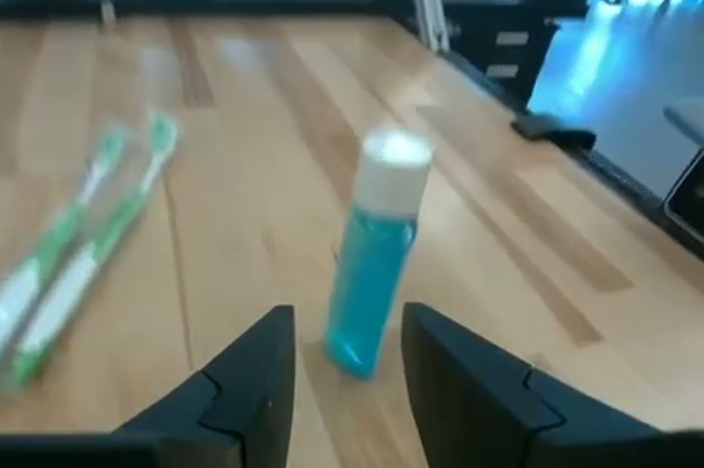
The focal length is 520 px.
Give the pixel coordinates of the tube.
(371, 247)
